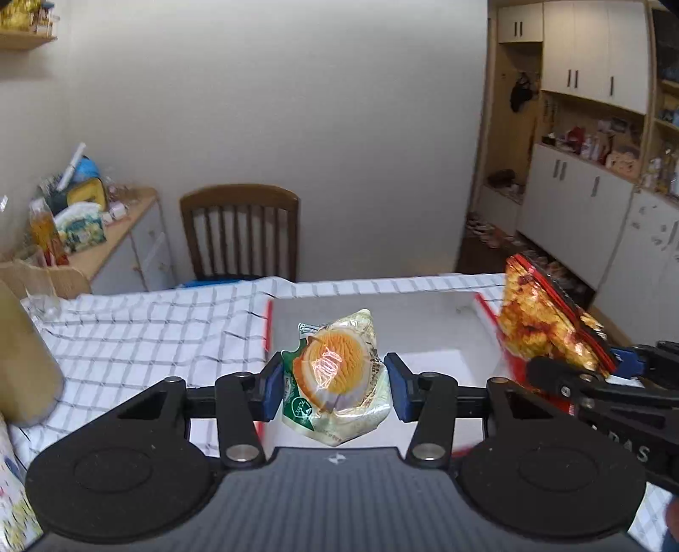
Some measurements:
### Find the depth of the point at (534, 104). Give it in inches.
85.3 in, roughly.

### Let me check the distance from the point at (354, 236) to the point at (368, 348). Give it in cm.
I'd say 117.0 cm.

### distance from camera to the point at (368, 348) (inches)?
Looks like 5.1 in.

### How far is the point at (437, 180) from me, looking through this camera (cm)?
121.4 cm from the camera.

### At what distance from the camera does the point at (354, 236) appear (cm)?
I'd say 127.9 cm.

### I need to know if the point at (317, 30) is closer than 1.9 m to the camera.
Yes.

